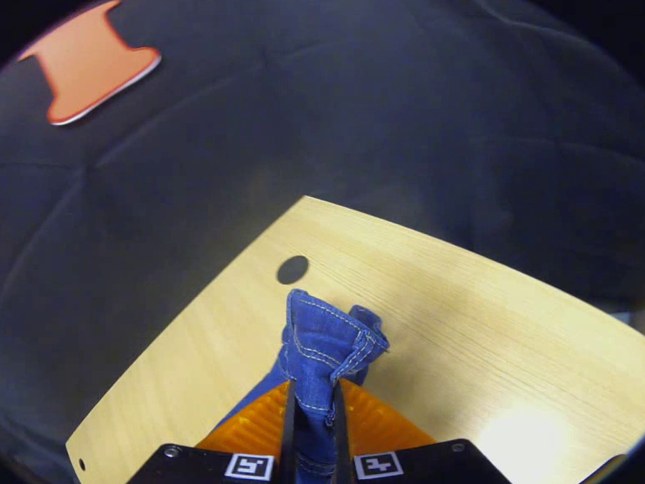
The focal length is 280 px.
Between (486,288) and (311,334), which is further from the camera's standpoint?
(486,288)

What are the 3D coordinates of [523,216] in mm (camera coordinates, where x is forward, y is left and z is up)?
(569, -537, 94)

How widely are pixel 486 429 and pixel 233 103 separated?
0.56m

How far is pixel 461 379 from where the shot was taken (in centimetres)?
18.9

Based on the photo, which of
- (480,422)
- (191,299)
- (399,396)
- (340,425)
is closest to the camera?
(340,425)

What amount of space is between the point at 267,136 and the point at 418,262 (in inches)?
13.61

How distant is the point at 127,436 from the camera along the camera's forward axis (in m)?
0.24

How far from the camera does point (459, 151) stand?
514mm

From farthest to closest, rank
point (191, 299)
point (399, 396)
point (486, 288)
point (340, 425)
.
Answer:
1. point (191, 299)
2. point (486, 288)
3. point (399, 396)
4. point (340, 425)

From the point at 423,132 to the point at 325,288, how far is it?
426mm

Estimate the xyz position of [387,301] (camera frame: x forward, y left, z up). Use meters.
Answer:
(0.295, -0.076, -0.076)

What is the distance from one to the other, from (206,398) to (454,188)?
67.1 centimetres

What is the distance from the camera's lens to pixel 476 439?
135 mm

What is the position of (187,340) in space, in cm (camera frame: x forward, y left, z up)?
(37.8, 22.5, -18.2)

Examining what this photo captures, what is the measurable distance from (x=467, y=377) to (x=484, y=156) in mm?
539

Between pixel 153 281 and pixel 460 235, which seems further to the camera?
pixel 460 235

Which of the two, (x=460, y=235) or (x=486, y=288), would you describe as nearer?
(x=486, y=288)

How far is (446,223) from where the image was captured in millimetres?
631

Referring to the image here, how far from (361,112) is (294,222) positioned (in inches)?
11.31

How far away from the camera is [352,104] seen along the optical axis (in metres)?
0.46

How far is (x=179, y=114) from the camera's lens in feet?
1.04

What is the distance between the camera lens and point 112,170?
28.0 centimetres

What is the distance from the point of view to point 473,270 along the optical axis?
0.901 ft
